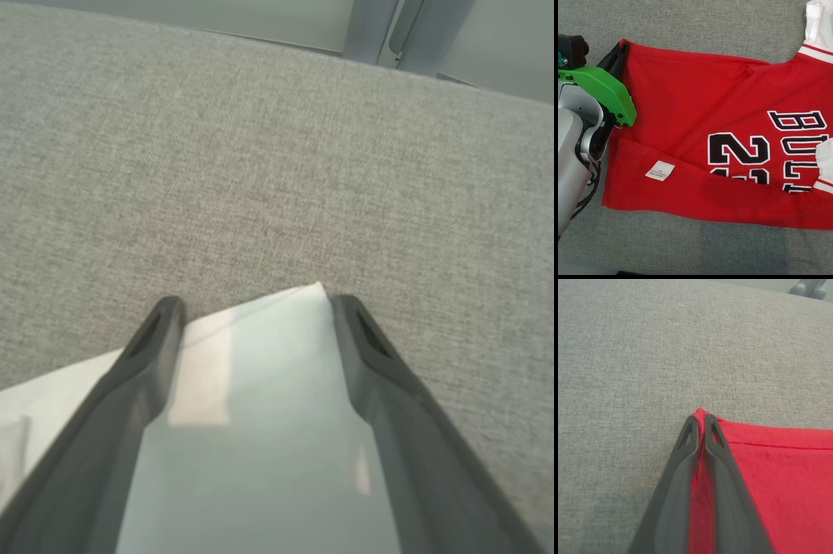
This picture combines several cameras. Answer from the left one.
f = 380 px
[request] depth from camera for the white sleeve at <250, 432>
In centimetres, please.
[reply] 9.0 cm
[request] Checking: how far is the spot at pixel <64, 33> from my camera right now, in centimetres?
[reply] 13.5 cm
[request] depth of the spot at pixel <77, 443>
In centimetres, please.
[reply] 6.2 cm
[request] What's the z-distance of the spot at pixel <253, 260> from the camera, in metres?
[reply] 0.108 m
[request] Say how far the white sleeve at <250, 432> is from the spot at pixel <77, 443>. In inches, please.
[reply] 1.6 in
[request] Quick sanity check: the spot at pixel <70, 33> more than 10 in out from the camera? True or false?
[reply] false
